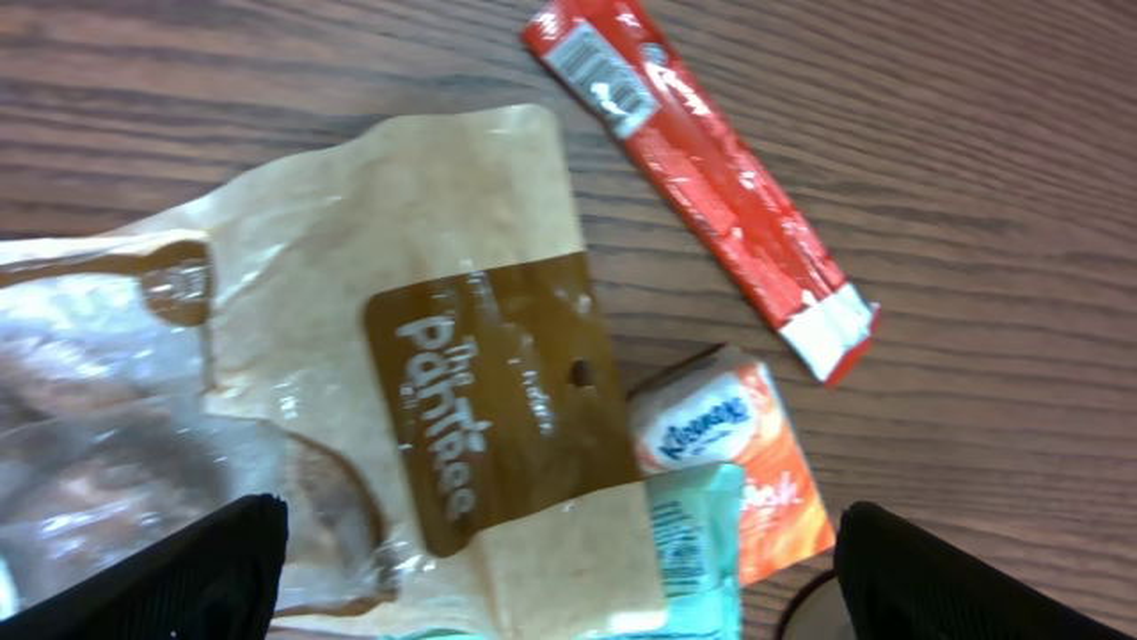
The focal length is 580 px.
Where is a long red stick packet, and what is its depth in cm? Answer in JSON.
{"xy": [594, 38], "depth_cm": 16.6}
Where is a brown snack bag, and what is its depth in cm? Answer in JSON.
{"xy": [409, 340], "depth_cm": 14.6}
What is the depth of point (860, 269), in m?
0.206
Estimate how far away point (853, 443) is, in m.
0.220
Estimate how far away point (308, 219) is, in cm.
15.0
